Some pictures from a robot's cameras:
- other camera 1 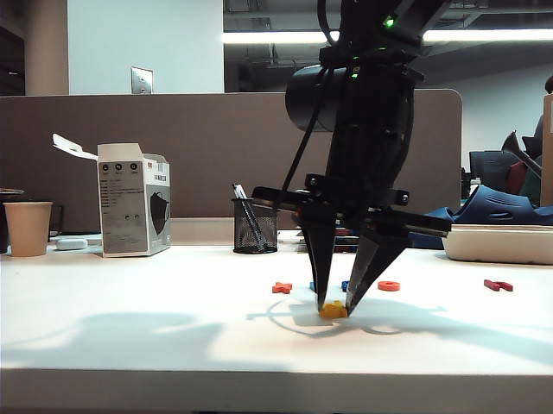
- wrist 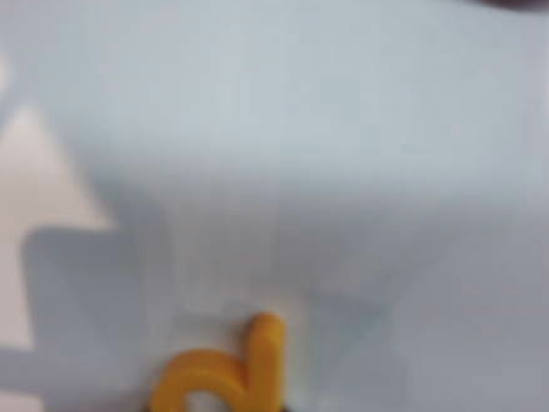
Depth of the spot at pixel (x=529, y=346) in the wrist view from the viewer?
0.088 m
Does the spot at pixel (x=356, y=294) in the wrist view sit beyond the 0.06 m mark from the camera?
yes
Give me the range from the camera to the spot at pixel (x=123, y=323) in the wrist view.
0.099 m
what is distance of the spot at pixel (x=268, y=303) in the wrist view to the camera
0.093 m
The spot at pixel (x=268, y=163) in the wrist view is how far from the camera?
0.084 m
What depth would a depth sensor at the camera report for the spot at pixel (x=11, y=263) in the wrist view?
0.098 m
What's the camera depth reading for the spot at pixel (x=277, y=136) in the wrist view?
0.082 m
